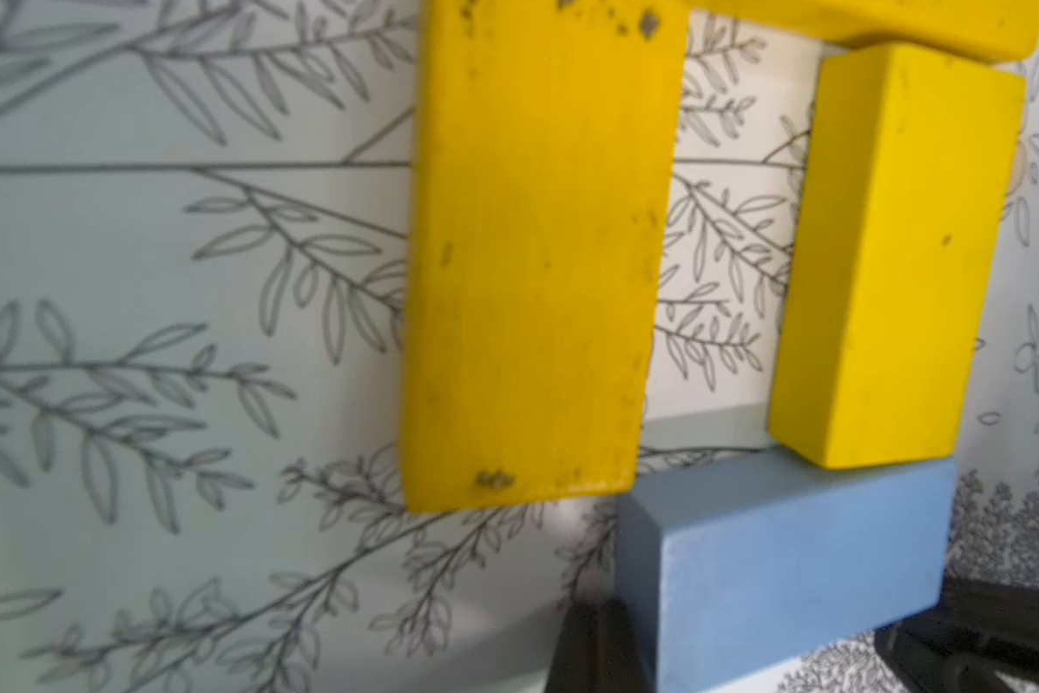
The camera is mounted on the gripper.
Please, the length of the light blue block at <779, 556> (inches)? 2.4 in
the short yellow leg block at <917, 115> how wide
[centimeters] 3.2 cm
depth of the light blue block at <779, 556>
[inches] 3.5 in
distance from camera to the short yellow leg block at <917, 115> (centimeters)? 8.5 cm
